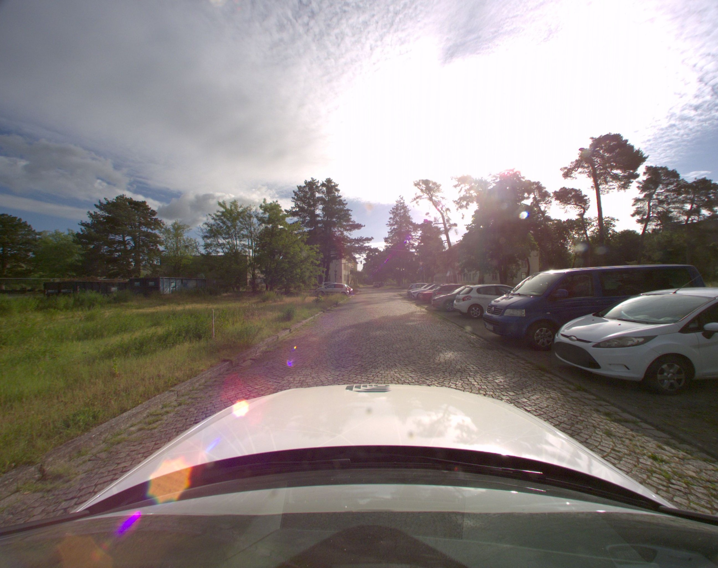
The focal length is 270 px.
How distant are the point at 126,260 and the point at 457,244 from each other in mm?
55862

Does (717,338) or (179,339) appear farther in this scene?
(179,339)

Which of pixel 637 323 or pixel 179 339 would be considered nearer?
pixel 637 323

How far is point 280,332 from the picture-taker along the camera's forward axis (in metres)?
8.28

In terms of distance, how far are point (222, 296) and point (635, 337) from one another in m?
27.8

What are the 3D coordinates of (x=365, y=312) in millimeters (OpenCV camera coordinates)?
(73, 1533, 13790)

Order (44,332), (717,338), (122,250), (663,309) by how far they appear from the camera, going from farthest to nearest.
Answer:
1. (122,250)
2. (44,332)
3. (663,309)
4. (717,338)

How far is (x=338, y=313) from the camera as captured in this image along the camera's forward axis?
1403 centimetres

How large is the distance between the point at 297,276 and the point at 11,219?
78.2 meters

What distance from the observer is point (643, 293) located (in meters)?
5.16

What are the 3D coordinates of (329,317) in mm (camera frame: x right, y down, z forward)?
(-1625, 1596, 12577)

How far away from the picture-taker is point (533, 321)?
6.67 m

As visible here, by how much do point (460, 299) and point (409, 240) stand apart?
211 feet

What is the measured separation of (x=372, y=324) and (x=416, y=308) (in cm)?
732

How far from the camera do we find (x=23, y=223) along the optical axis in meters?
58.6

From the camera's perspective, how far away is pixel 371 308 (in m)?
16.2

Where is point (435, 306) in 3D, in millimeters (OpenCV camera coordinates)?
(3965, 1312, 14934)

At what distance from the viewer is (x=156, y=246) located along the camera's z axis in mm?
59681

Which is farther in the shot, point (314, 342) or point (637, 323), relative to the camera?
point (314, 342)

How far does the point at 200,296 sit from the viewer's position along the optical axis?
20430 millimetres

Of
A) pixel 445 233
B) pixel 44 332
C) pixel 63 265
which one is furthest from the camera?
pixel 63 265

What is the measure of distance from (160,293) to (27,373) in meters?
19.0

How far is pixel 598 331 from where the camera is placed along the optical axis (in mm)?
4438
